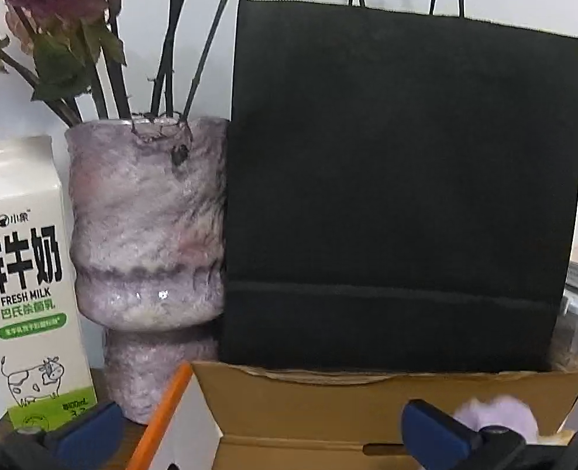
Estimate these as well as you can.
<question>Quick one: depth of the black paper bag at <401, 199>? [meters] Answer in a sentence.</question>
<answer>The depth is 0.290 meters.</answer>
<question>If I'm looking through this camera, how far away is the open cardboard box at <324, 404>? [meters] Tell me briefly.</question>
<answer>0.296 meters, roughly.</answer>
<question>Report the point-to-point distance between the black paper bag at <401, 199> and the open cardboard box at <324, 404>. [meters] Tell me briefly.</question>
<answer>0.154 meters</answer>
<question>Can you tell how far the milk carton at <23, 287> is from the camera? [meters] Answer in a sentence.</question>
<answer>It's about 0.250 meters away.</answer>
<question>Compute the norm of the vector from the milk carton at <23, 287> to pixel <83, 185>. [meters] Answer in a sentence.</question>
<answer>I'd say 0.080 meters.</answer>
<question>Guess how far pixel <176, 380> is from the lens. [meters] Answer in a sentence.</question>
<answer>I'd say 0.267 meters.</answer>
<question>Estimate how far from the lens pixel <519, 308> is. [meters] Answer in a sentence.</question>
<answer>It's roughly 0.289 meters from the lens.</answer>
<question>Given pixel <450, 113> and pixel <165, 446>, return the one closer to the camera. Answer in a sentence.</question>
<answer>It's pixel <165, 446>.</answer>
